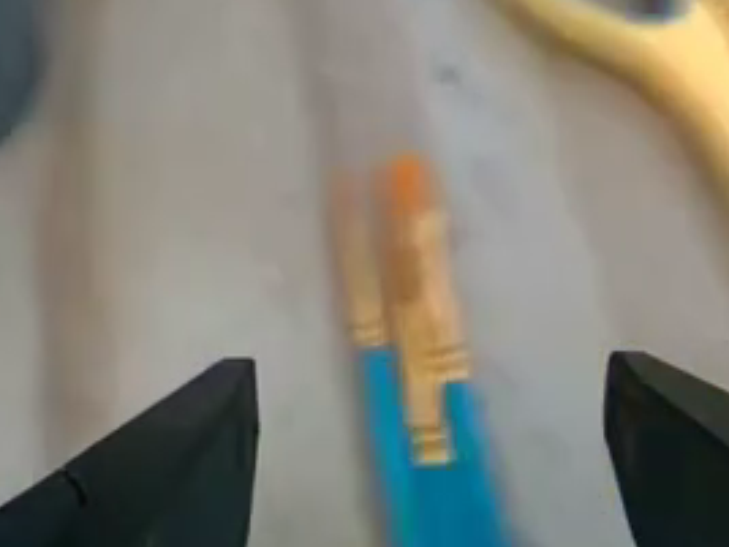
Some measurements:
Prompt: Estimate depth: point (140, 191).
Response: 152 millimeters.

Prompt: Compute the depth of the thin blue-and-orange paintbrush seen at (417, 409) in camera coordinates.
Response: 140 millimeters.

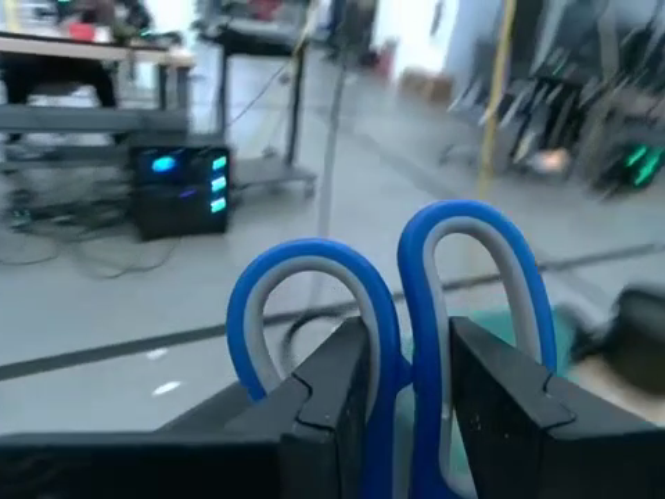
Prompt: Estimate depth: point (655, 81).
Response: 3914 millimeters.

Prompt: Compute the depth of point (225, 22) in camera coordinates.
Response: 2392 millimeters.

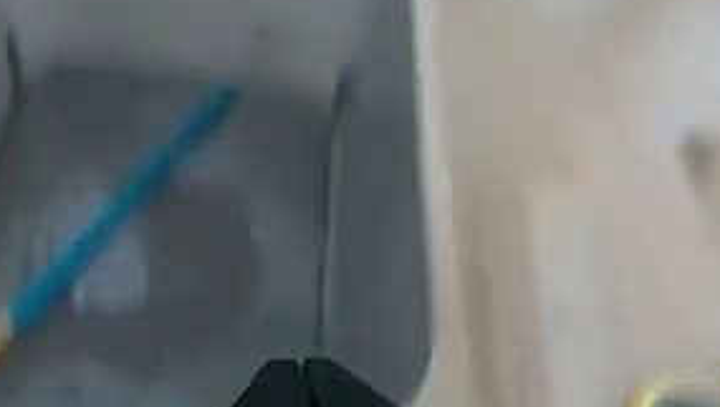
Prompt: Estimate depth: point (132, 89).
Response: 305 millimeters.

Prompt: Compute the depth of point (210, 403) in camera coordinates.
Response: 231 millimeters.

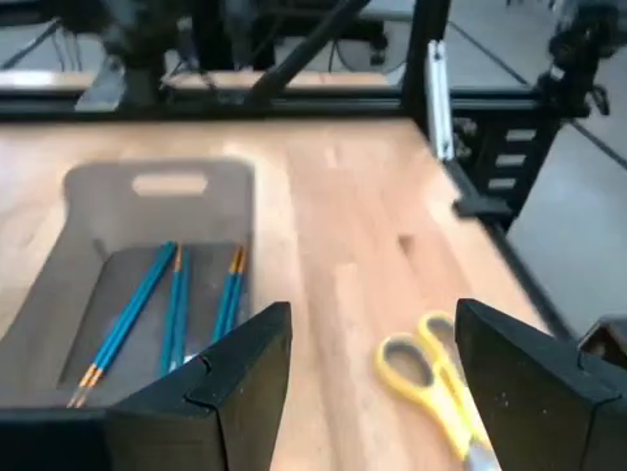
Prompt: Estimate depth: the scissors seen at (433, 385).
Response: 273 millimeters.

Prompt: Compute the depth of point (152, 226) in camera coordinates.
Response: 369 millimeters.

